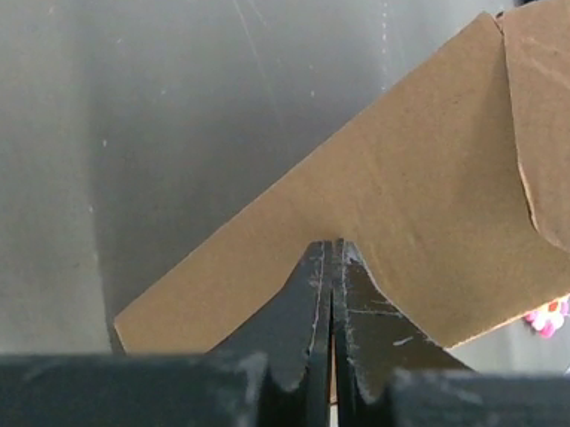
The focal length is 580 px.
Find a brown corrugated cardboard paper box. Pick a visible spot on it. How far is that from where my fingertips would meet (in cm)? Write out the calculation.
Where the fingertips would meet: at (332, 256), depth ≈ 14.9 cm
Brown corrugated cardboard paper box: at (532, 164), depth ≈ 12.8 cm
Ahead = object depth - fingertip depth = 12.8 - 14.9 = -2.1 cm
Right of the fingertips ≈ 4.4 cm
Down from the fingertips ≈ -2.3 cm
Straight-line distance = √(ahead² + right² + down²) = √((-2.1)² + 4.4² + (-2.3)²) = 5.4 cm
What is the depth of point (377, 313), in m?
0.097
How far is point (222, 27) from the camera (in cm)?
29.3
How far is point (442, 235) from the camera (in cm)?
14.2
